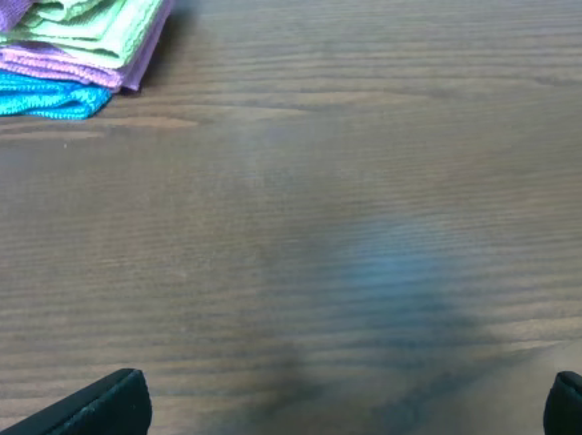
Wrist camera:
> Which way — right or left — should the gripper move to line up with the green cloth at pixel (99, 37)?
Left.
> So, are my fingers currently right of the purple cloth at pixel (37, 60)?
Yep.
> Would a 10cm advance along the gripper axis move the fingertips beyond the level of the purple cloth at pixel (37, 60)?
Nope.
